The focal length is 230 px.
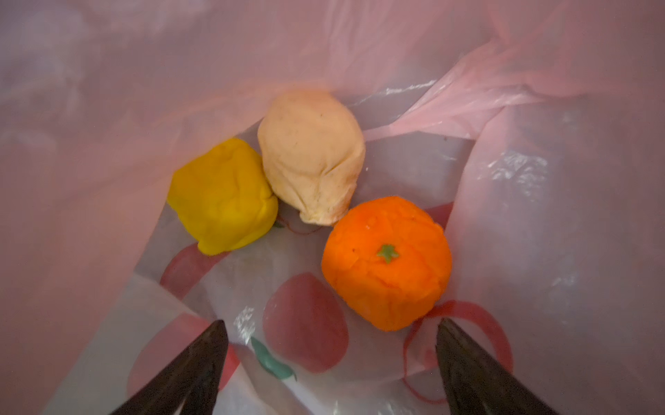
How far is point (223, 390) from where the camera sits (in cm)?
14.6

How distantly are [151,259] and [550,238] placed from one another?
0.929 ft

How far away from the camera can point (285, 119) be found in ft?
0.459

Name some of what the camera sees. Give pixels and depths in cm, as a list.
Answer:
- plastic bag [522,172]: 16.5 cm

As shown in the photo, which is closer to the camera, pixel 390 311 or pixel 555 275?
pixel 390 311

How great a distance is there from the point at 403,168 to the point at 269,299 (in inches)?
5.18

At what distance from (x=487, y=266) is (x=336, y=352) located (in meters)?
0.108

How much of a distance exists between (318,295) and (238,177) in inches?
3.47

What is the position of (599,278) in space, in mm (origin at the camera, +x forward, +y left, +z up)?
(139, -161, -43)

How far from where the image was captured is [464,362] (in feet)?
0.247

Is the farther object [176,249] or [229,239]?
[176,249]

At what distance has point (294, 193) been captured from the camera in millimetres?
137

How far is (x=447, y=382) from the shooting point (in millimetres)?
87

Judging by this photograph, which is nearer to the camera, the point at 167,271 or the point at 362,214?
the point at 362,214

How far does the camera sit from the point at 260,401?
0.141m

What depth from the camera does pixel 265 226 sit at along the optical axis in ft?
0.491

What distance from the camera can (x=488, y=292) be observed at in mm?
145

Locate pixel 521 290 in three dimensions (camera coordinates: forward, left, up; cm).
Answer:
(14.2, -11.8, -5.1)
